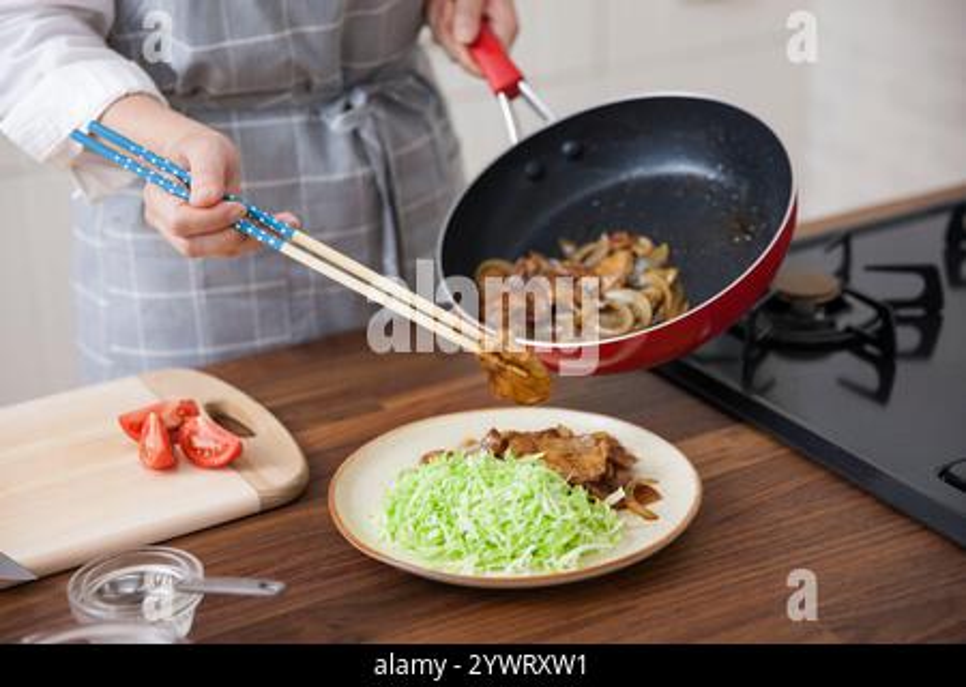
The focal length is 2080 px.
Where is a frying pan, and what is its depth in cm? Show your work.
Pixel: (634, 192)
Opposite edges: (479, 179), (788, 235)
Size in the image = √((788 − 479)² + (235 − 179)²) = 314 px
True size ≈ 23.8 cm
Depth = focal length × true size ÷ size in the image = 2080 × 23.8 ÷ 314 = 157.7 cm
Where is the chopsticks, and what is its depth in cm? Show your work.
Pixel: (290, 241)
Opposite edges: (76, 129), (484, 344)
Size in the image = √((484 − 76)² + (344 − 129)²) = 461 px
True size ≈ 30.3 cm
Depth = focal length × true size ÷ size in the image = 2080 × 30.3 ÷ 461 = 136.7 cm
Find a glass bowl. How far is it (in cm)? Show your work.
Pixel: (149, 582)
Opposite edges: (67, 591), (202, 576)
Size in the image = √((202 − 67)² + (591 − 576)²) = 136 px
True size ≈ 8.1 cm
Depth = focal length × true size ÷ size in the image = 2080 × 8.1 ÷ 136 = 123.9 cm
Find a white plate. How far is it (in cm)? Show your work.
Pixel: (462, 426)
Opposite edges: (329, 486), (698, 490)
Size in the image = √((698 − 329)² + (490 − 486)²) = 369 px
True size ≈ 23.9 cm
Depth = focal length × true size ÷ size in the image = 2080 × 23.9 ÷ 369 = 134.7 cm
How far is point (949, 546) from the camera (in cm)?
127.1
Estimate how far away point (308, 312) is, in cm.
167.8
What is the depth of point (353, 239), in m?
1.673
